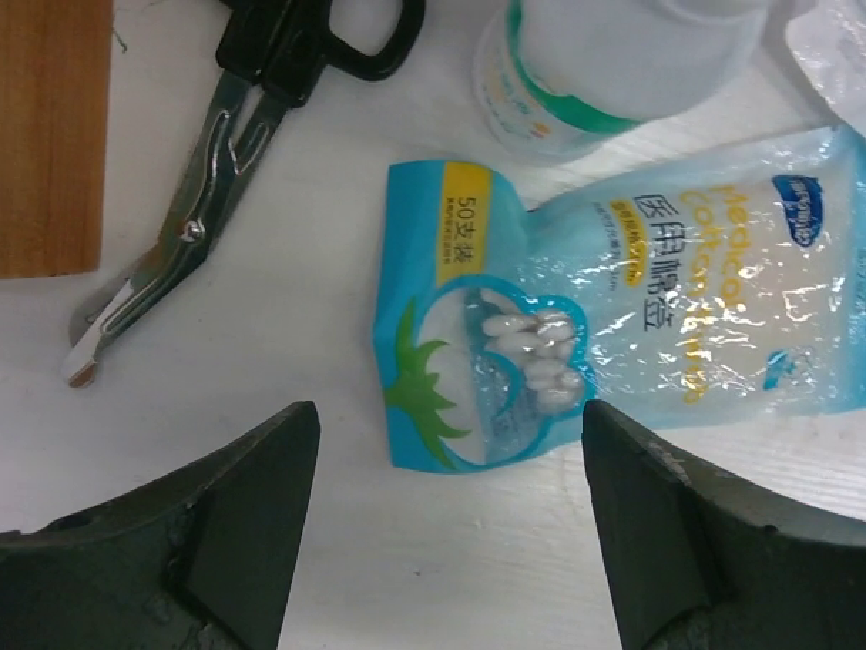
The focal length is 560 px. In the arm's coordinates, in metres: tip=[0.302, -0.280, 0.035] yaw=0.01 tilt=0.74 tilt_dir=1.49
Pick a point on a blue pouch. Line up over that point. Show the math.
Blue pouch: pixel (711, 288)
Going straight down, the gripper lands at: (445, 404)
Error right in the image ≈ 0.078 m
Error up in the image ≈ 0.031 m
Image right, in the arm's axes = (cos(yaw), sin(yaw)) = (cos(0.01), sin(0.01)) = (1.000, 0.010)
Image up, in the arm's axes = (-sin(yaw), cos(yaw)) = (-0.010, 1.000)
Move = error right × image right + error up × image up = 0.078 × (1.000, 0.010) + 0.031 × (-0.010, 1.000) = (0.078, 0.032) m
Goal = tip + move = (0.302, -0.280) + (0.078, 0.032) = (0.380, -0.248) m
Distance to move = √(0.078² + 0.032²) = 0.084 m
Lined up before moving (within 0.02 m)? 0.084 ≥ 0.02, so no
